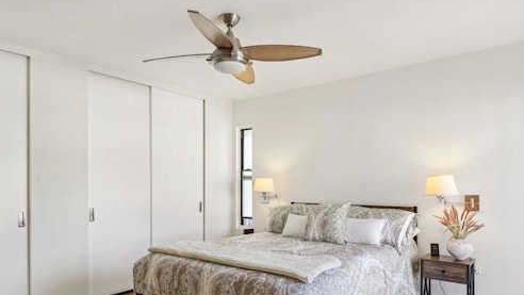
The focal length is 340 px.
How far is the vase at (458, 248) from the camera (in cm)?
318.9
